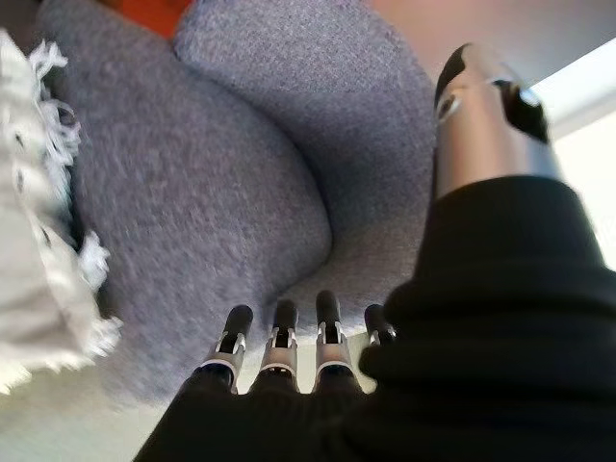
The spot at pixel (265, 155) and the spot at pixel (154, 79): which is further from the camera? the spot at pixel (265, 155)
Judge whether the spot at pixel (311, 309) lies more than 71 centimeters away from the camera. no
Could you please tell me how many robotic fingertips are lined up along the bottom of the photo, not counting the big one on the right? Four fingertips.
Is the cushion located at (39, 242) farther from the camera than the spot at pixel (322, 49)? no
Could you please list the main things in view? There is a grey upholstered piece that looks like a seat, a cream fabric item on the left, and a black and silver robotic hand.
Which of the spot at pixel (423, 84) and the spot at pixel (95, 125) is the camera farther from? the spot at pixel (423, 84)
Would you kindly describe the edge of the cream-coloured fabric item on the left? It has a frayed, tasselled fringe along its edge.
